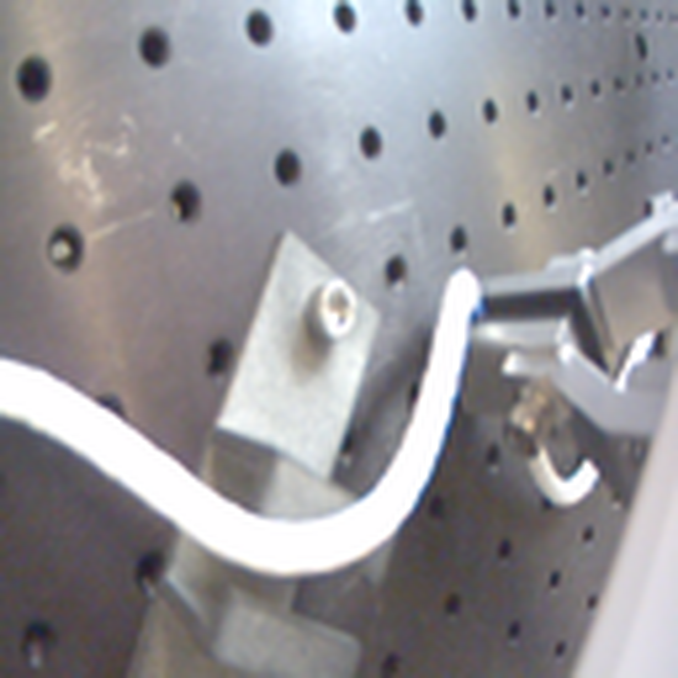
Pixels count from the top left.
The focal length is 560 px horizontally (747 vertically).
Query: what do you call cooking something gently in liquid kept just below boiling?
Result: simmering
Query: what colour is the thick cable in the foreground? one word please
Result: white
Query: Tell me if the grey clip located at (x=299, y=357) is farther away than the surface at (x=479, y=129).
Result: no
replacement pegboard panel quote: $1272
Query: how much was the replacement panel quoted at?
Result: it was quoted at $1272.
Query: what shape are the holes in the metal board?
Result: the holes are round.
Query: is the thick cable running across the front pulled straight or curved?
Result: it's curved, dipping down and then bending back up.
